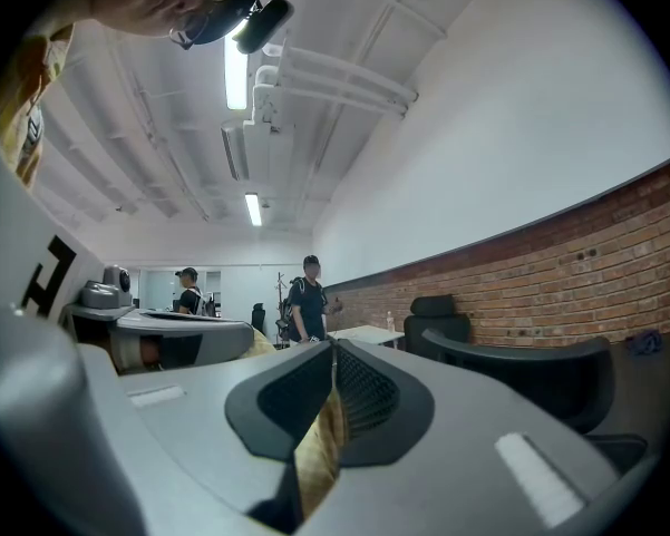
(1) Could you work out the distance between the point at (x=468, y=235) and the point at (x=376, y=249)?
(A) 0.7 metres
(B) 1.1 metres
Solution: B
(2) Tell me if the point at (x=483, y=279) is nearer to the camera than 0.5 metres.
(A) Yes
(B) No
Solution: B
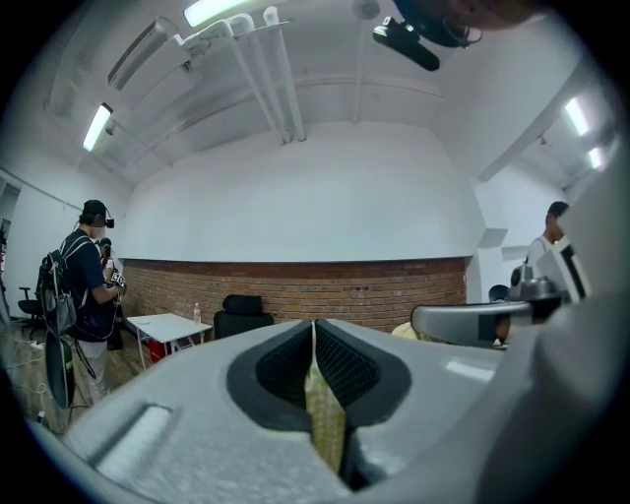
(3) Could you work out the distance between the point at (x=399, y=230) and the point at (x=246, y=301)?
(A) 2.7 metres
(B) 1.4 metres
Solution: B
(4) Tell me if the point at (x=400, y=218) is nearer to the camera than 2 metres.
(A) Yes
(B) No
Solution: A
